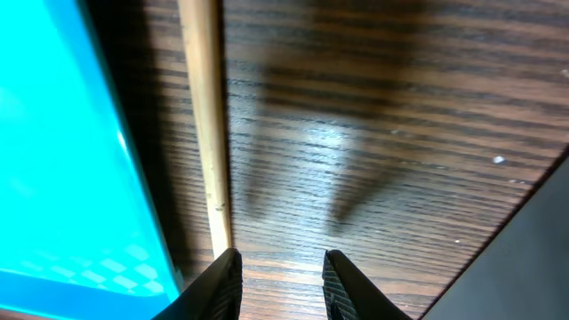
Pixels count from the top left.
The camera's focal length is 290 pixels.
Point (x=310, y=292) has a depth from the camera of 13.3 cm.
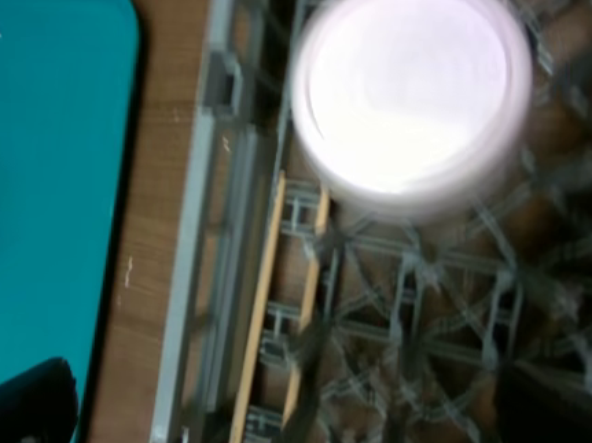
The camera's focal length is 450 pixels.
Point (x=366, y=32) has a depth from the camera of 18.6 cm.
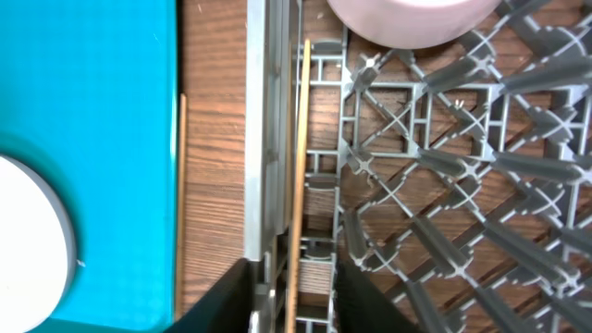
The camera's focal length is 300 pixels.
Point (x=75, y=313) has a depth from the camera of 30.5 cm.
